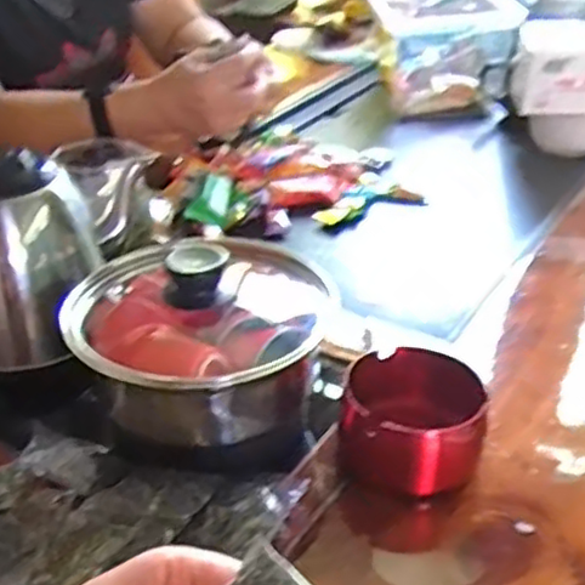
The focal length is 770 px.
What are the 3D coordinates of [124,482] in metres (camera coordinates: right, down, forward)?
(-0.097, 0.109, 0.432)

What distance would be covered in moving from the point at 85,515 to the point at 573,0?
102.4 cm

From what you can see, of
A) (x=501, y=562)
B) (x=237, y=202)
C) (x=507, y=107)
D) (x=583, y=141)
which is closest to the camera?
(x=501, y=562)

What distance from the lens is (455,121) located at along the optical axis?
104.2 cm

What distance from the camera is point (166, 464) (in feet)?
1.450

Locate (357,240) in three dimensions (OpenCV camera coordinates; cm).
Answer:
(6.3, -5.0, 78.8)

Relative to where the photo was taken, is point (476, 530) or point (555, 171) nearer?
point (476, 530)

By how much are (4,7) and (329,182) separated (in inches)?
18.75

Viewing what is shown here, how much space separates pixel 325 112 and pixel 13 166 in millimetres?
624

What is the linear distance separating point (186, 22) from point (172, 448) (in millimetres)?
872

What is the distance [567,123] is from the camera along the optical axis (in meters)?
0.908

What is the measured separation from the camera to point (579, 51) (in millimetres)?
862

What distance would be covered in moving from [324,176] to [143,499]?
50.6 centimetres

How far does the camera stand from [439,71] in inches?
41.73

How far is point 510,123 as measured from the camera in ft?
3.380

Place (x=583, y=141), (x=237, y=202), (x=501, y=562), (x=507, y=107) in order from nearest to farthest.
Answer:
(x=501, y=562) < (x=237, y=202) < (x=583, y=141) < (x=507, y=107)

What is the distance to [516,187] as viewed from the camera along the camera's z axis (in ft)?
3.153

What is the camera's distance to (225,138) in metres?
0.907

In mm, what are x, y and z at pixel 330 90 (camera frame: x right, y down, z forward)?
(51, -281, 1123)

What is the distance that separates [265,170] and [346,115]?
271mm

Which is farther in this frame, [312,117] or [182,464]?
[312,117]

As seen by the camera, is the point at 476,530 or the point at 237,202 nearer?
the point at 476,530

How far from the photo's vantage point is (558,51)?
0.869 metres
